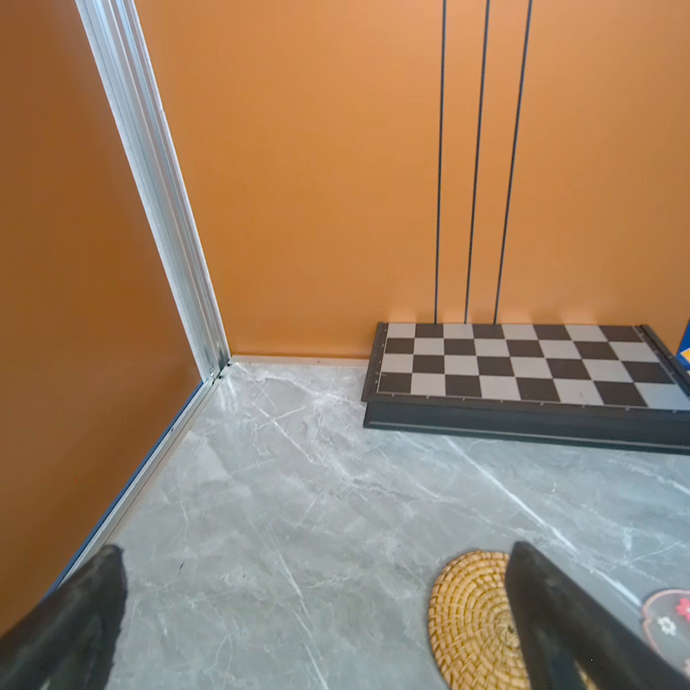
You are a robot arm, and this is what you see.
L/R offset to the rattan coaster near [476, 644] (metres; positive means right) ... 0.108
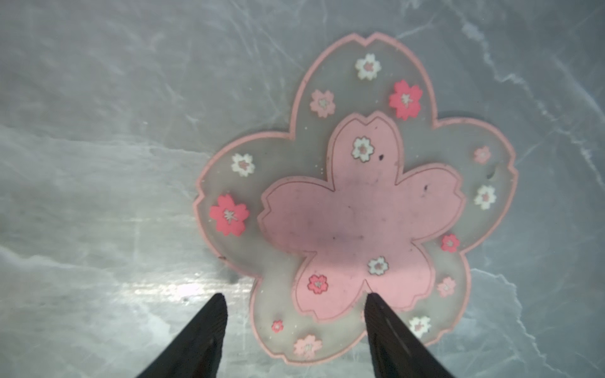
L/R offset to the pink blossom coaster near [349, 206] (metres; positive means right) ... 0.027
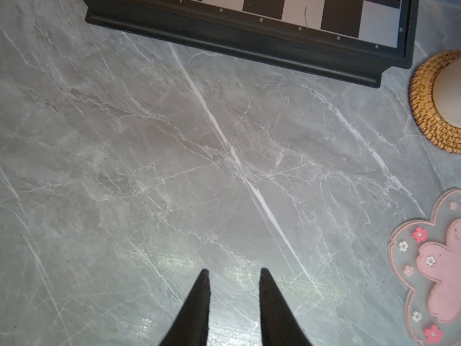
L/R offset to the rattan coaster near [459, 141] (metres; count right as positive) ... 0.242
